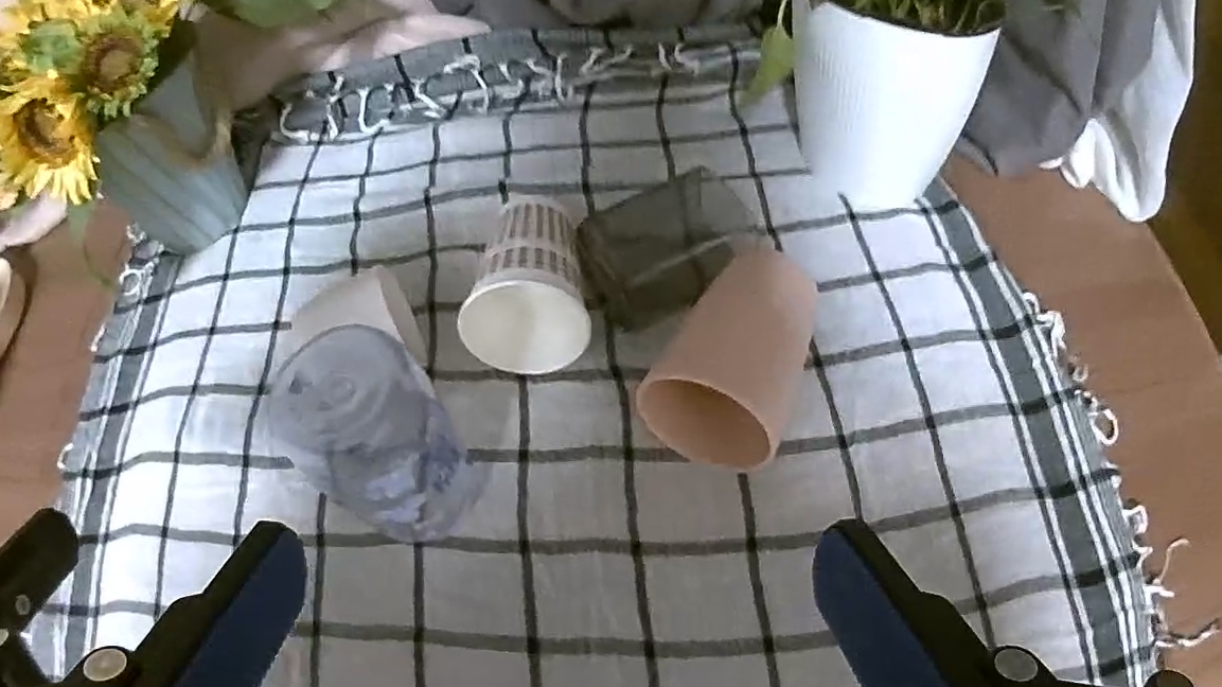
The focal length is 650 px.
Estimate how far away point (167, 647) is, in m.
0.070
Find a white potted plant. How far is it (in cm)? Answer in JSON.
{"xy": [893, 3], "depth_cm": 32.4}
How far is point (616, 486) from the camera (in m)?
0.342
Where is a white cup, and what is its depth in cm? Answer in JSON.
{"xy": [523, 319], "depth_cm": 35.6}
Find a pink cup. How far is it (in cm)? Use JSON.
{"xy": [722, 425], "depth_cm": 34.2}
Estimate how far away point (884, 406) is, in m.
0.341
